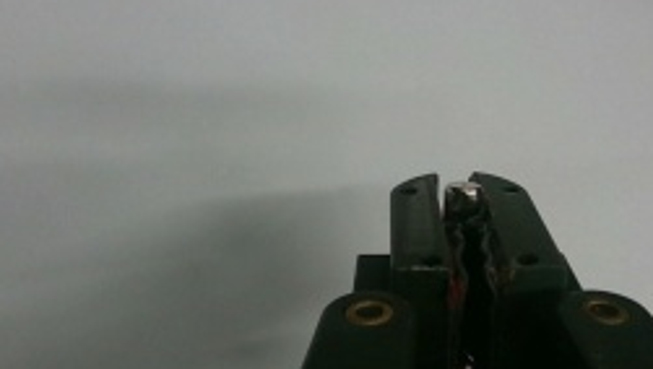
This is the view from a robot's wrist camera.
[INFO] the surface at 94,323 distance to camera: 109 millimeters
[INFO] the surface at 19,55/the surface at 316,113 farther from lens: the surface at 316,113
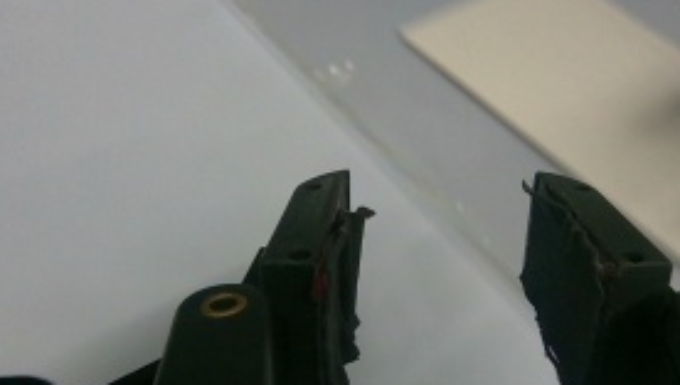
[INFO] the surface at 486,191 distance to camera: 197 millimeters
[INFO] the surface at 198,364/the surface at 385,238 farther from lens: the surface at 385,238
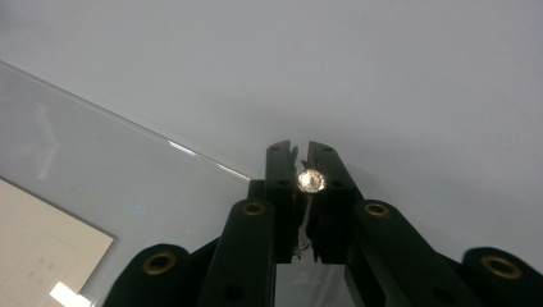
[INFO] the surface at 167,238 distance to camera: 125 millimeters
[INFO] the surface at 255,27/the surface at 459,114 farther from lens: the surface at 255,27
